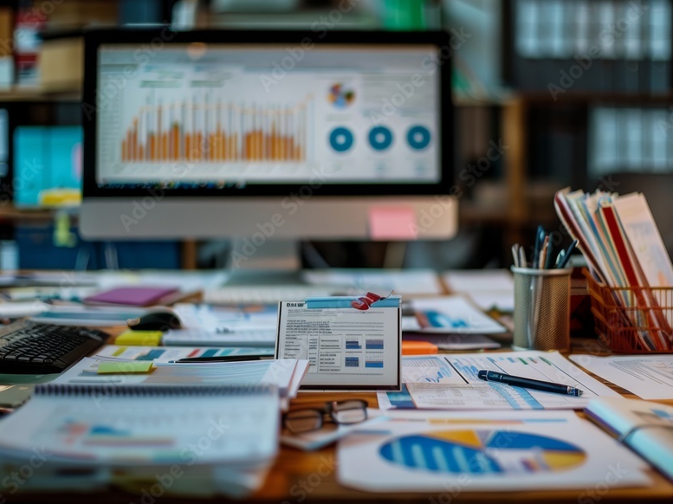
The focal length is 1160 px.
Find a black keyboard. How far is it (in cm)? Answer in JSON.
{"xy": [38, 347], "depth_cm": 141.7}
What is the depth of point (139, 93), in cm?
198.9
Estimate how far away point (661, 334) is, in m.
1.488
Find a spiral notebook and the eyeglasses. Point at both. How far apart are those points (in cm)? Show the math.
Spiral notebook: pixel (144, 424), depth ≈ 107.3 cm
Eyeglasses: pixel (325, 415), depth ≈ 120.0 cm
Difference in the image plane ≈ 16.4 cm
Depth difference = 120.0 − 107.3 = 12.7 cm
Distance = √(difference in the image plane² + depth difference²) = √(16.4² + 12.7²) = 20.7 cm
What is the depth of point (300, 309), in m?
1.378
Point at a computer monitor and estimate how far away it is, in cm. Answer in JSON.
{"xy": [268, 135], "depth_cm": 200.3}
